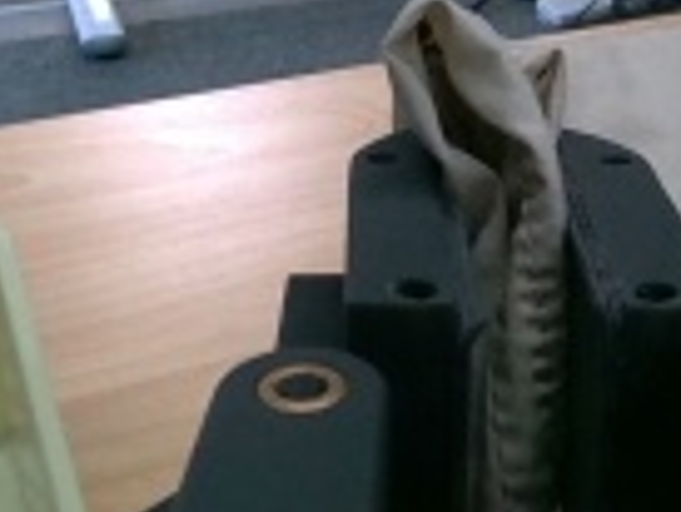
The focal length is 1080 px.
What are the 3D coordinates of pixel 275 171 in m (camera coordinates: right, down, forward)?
(-0.027, -0.037, 0.468)

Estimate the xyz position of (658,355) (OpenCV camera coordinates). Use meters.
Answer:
(0.022, 0.007, 0.076)

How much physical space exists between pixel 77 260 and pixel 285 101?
0.136 metres

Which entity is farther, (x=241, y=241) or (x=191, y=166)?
(x=191, y=166)

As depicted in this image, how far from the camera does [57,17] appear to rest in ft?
5.775

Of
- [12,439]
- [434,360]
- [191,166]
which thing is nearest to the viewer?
[434,360]

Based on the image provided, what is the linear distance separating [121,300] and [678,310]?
13.68 inches

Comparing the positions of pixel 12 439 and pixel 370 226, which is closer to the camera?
pixel 370 226

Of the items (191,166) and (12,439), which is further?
(191,166)

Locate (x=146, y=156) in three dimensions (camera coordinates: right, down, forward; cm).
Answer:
(-8.3, -4.4, 47.2)

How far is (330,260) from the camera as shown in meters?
0.426

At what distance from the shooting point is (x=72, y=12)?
5.703 ft

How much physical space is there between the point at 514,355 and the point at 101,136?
415mm

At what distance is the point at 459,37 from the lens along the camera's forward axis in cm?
9.5

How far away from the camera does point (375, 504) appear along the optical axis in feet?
0.204

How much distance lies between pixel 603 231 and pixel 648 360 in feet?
0.046

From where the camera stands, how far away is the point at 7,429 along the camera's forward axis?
34.8 cm

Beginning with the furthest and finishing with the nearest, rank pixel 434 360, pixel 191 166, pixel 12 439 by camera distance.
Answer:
1. pixel 191 166
2. pixel 12 439
3. pixel 434 360

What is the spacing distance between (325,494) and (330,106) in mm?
452

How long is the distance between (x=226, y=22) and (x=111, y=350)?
1.457m

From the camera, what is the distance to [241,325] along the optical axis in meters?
0.399

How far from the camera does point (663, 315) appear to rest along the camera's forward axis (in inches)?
2.96

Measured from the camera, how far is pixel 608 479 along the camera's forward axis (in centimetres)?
7.7
